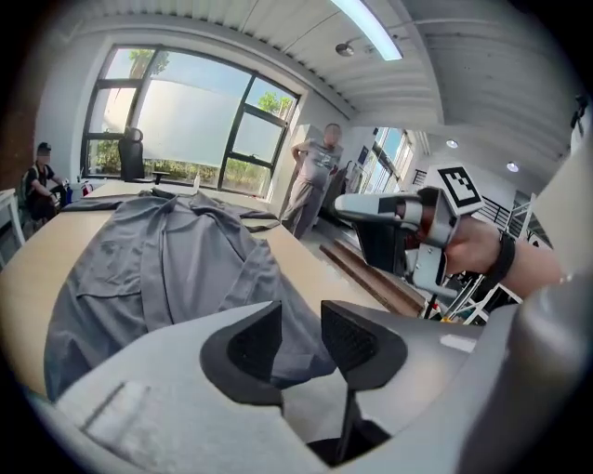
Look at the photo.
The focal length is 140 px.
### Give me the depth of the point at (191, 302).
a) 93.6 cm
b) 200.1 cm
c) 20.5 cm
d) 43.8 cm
c) 20.5 cm

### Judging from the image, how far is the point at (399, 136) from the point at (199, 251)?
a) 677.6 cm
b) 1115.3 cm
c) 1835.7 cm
a) 677.6 cm

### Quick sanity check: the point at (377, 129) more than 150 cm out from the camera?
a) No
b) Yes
b) Yes

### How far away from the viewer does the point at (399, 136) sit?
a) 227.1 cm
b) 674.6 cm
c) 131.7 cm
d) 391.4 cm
d) 391.4 cm

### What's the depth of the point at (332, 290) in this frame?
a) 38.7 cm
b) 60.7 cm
a) 38.7 cm

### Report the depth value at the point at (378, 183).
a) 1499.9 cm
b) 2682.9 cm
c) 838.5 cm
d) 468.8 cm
d) 468.8 cm

